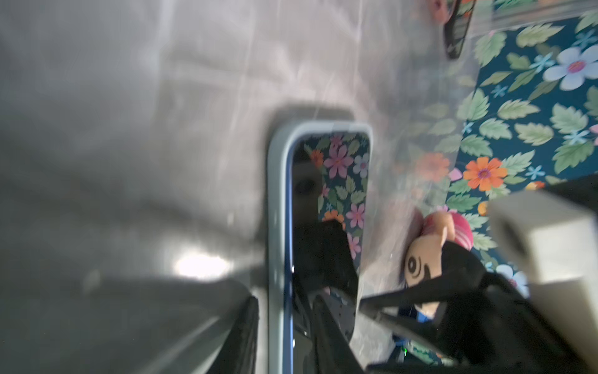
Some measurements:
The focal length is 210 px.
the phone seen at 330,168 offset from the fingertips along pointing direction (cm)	4.3
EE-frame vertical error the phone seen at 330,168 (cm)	4.7 up
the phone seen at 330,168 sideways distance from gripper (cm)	2.4 to the right
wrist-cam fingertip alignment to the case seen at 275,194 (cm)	0.4 to the left, then 4.7 up
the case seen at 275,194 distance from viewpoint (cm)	8.8
